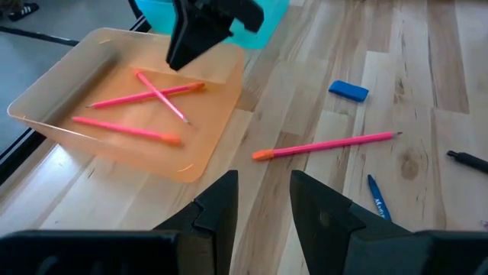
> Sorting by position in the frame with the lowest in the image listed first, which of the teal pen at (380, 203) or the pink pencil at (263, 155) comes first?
The teal pen.
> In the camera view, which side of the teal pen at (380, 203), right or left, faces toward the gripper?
Left.
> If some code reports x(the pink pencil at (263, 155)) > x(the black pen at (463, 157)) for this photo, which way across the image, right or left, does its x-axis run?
Left.
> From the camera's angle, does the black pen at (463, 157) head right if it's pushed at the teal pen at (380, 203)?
No.
